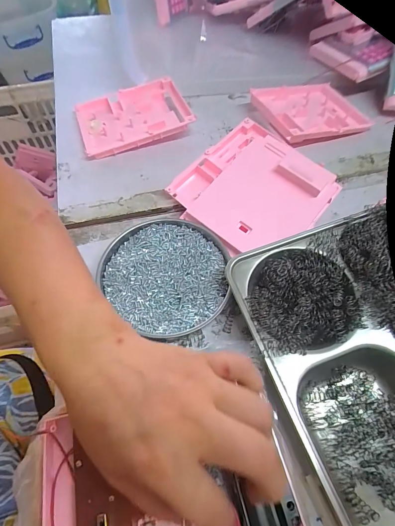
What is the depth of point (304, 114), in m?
0.443
